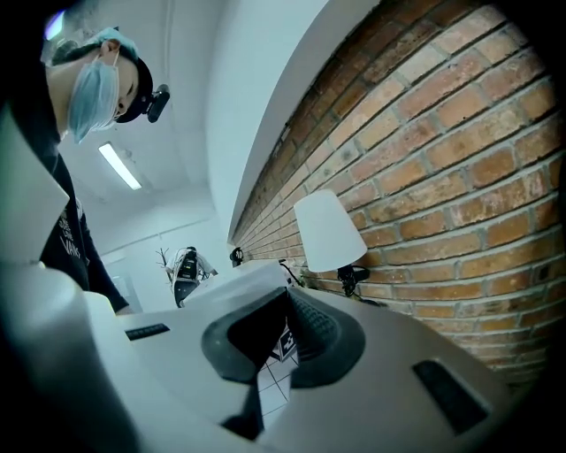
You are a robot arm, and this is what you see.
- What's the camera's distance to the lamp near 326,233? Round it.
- Measured from the camera, the lamp near 326,233 is 28 cm away.
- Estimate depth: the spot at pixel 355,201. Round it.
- Looking through the camera, the spot at pixel 355,201 is about 34 cm away.
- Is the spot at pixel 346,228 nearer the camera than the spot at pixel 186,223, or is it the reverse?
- Comparing the spot at pixel 346,228 and the spot at pixel 186,223, the smaller distance from the camera belongs to the spot at pixel 346,228.
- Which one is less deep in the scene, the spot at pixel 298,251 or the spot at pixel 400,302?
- Looking at the spot at pixel 298,251 and the spot at pixel 400,302, the camera sits closer to the spot at pixel 400,302.
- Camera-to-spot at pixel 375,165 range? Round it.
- Looking through the camera, the spot at pixel 375,165 is about 27 cm away.
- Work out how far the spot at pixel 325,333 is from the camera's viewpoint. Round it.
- As far as I can tell, the spot at pixel 325,333 is 6 cm from the camera.
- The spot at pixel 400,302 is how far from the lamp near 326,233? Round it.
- The straight-line distance between the lamp near 326,233 and the spot at pixel 400,302 is 32 cm.
